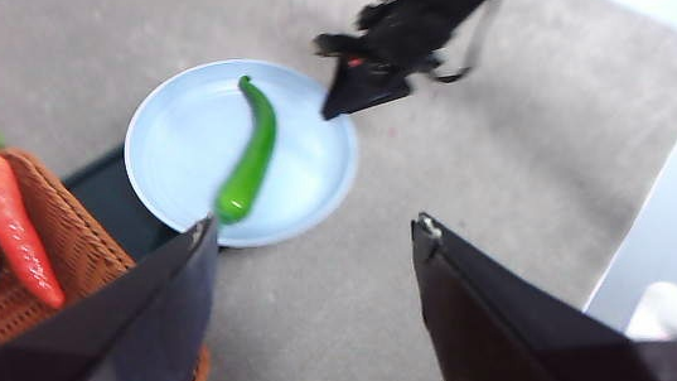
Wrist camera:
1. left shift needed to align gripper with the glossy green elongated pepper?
yes
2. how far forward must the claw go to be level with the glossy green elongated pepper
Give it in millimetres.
364 millimetres along the approach axis.
